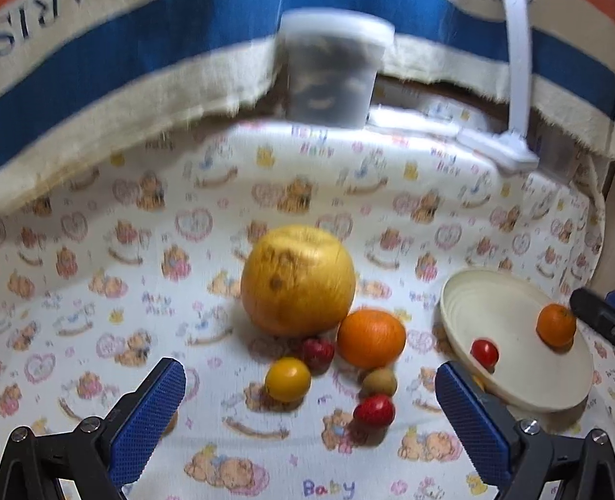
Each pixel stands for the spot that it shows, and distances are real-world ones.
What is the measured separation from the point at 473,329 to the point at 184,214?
0.294 m

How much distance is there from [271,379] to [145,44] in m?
0.243

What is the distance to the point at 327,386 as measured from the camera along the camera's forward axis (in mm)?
195

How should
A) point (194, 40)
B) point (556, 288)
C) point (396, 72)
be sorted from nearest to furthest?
point (194, 40), point (396, 72), point (556, 288)

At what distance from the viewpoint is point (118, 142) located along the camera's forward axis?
0.172 m

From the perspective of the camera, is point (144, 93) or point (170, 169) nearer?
point (144, 93)

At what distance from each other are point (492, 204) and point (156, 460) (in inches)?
15.28

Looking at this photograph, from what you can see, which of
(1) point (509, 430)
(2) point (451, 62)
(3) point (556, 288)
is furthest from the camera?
(3) point (556, 288)

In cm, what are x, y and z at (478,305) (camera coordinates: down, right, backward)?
(5.7, 18.6, -28.0)

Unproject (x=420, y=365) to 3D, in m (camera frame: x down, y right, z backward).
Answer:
(0.092, 0.092, -0.215)

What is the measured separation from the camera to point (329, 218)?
0.919 feet

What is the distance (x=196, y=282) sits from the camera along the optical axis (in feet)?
0.882

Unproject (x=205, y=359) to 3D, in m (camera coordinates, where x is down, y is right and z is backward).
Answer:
(0.080, -0.077, -0.202)

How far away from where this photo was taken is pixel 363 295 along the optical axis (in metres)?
0.286

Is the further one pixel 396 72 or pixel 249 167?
pixel 396 72

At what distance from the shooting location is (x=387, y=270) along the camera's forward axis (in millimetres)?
309

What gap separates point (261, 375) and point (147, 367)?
0.088 metres

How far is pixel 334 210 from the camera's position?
27.6 centimetres

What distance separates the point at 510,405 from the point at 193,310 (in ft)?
0.926

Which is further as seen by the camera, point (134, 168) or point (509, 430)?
point (134, 168)

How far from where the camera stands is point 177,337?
0.216m

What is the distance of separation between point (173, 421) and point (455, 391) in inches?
6.53

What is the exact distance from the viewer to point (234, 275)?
279mm
